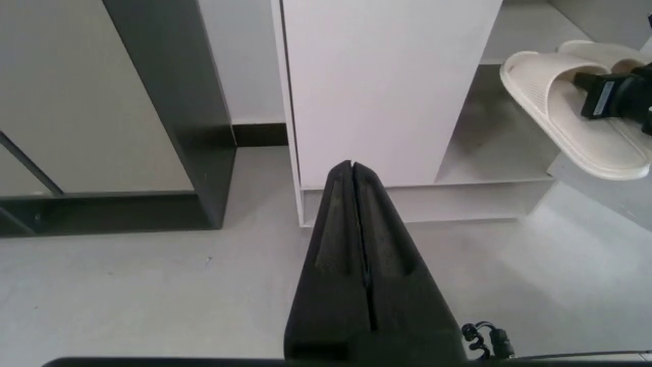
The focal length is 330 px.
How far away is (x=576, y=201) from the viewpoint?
667mm

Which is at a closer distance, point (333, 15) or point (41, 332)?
point (333, 15)

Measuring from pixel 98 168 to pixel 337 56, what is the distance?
1.236 ft

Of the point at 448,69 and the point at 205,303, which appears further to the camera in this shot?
the point at 205,303

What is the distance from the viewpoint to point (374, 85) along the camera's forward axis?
0.39 meters

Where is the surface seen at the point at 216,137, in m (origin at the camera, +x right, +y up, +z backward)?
(-0.196, 0.091, -0.608)

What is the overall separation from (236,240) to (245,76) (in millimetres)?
308

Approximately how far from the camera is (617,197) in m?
0.44

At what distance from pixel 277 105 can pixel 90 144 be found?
1.138ft

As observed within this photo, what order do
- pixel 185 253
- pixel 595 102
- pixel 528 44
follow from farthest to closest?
pixel 185 253 > pixel 528 44 > pixel 595 102

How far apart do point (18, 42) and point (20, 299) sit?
448 mm

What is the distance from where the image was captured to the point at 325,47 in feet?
1.14

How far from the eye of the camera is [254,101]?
26.63 inches

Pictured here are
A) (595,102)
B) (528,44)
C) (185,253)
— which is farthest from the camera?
(185,253)

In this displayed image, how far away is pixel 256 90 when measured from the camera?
657 millimetres

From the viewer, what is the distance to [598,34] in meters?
0.44

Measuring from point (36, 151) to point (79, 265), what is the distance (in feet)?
0.78

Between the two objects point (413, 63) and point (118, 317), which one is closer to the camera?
point (413, 63)

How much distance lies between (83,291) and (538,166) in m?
0.80

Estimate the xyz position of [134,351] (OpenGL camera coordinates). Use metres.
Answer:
(-0.287, -0.251, -0.502)

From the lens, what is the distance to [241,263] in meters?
0.59

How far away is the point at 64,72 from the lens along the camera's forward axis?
35.9 cm

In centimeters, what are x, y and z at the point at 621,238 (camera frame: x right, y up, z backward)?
(56.4, -9.7, -61.8)
